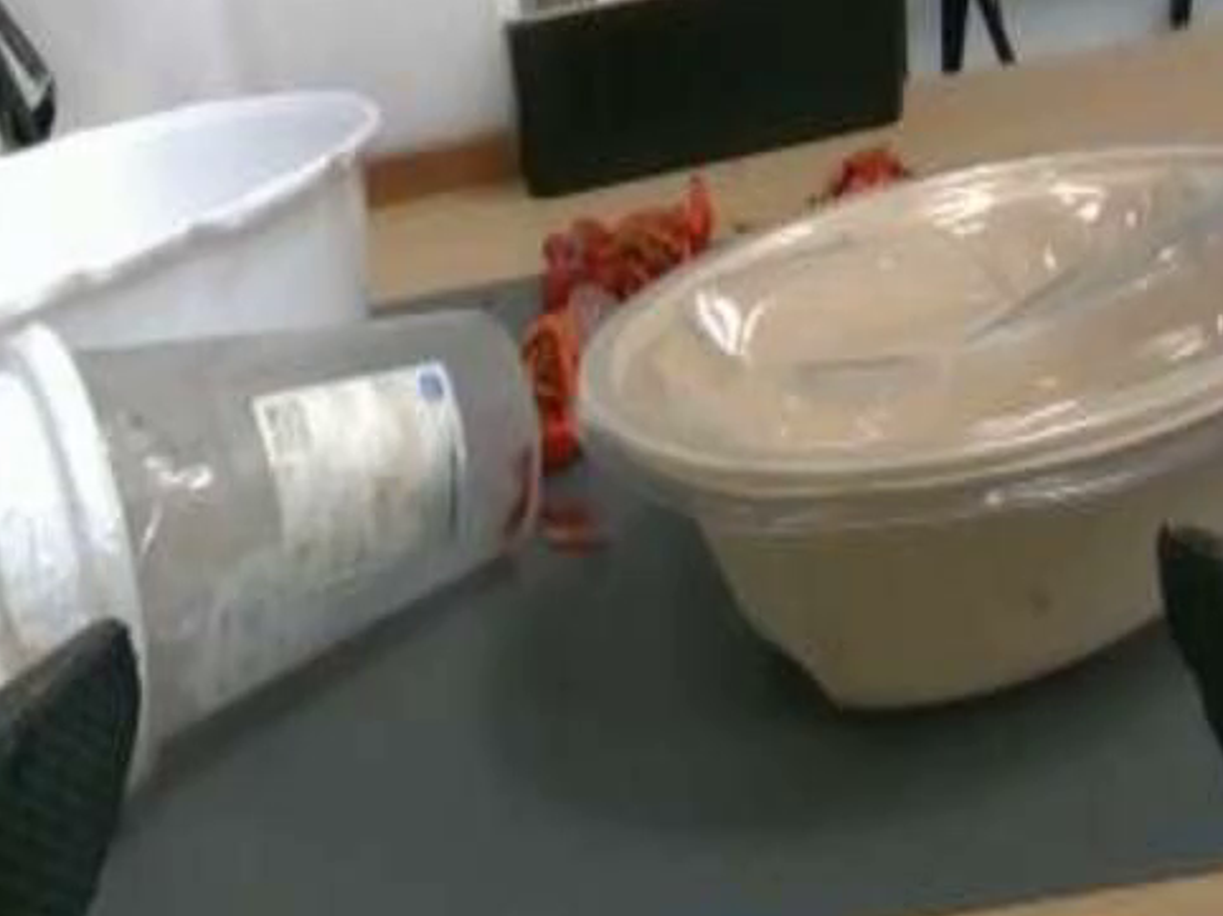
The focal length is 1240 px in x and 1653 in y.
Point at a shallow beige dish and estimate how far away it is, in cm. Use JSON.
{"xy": [932, 404], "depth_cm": 24.0}
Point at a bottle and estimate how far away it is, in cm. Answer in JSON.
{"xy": [247, 501], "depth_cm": 30.9}
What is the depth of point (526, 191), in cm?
75.7
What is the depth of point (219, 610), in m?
0.306
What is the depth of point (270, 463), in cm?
31.3
